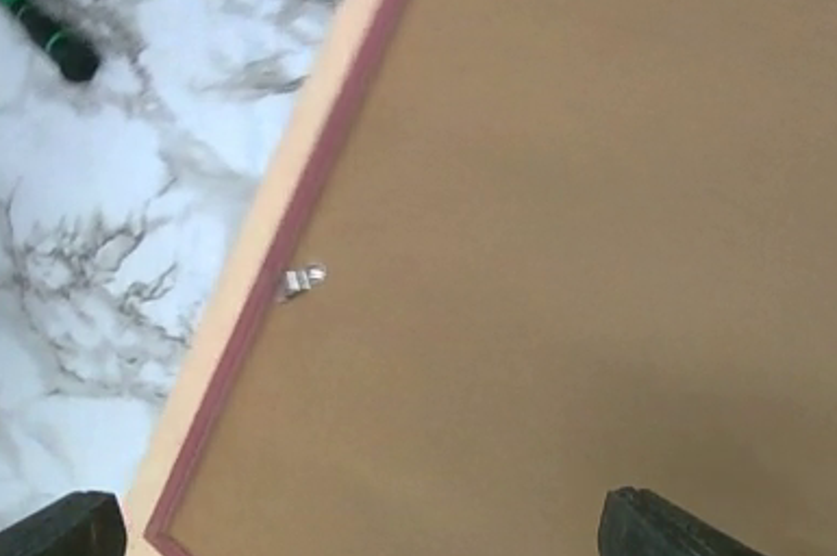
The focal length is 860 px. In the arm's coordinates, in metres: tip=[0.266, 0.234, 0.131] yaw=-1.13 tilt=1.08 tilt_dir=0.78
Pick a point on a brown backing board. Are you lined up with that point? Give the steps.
Brown backing board: pixel (701, 203)
Spot straight below the gripper: (572, 502)
Offset right in the picture: about 0.039 m
Offset up in the picture: about 0.078 m
Picture right, in the arm's axes = (cos(yaw), sin(yaw)) = (cos(-1.13), sin(-1.13)) = (0.427, -0.904)
Picture up, in the arm's axes = (-sin(yaw), cos(yaw)) = (0.904, 0.427)
Move = offset right * picture right + offset up * picture up = 0.039 * (0.427, -0.904) + 0.078 * (0.904, 0.427) = (0.087, -0.002) m
New position = tip + move = (0.266, 0.234) + (0.087, -0.002) = (0.353, 0.232) m
Length of the move = sqrt(0.087^2 + (-0.002)^2) = 0.087 m
Lined up (within 0.02 m)? 0.087 >= 0.02, so no
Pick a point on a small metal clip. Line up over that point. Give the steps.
Small metal clip: pixel (305, 279)
Spot straight below the gripper: (572, 502)
Offset right in the picture: about -0.091 m
Offset up in the picture: about 0.075 m
Picture right, in the arm's axes = (cos(yaw), sin(yaw)) = (cos(-1.13), sin(-1.13)) = (0.427, -0.904)
Picture up, in the arm's axes = (-sin(yaw), cos(yaw)) = (0.904, 0.427)
Move = offset right * picture right + offset up * picture up = -0.091 * (0.427, -0.904) + 0.075 * (0.904, 0.427) = (0.029, 0.114) m
New position = tip + move = (0.266, 0.234) + (0.029, 0.114) = (0.295, 0.348) m
Length of the move = sqrt(0.029^2 + 0.114^2) = 0.118 m
Lined up already (within 0.02 m)? 0.118 >= 0.02, so no
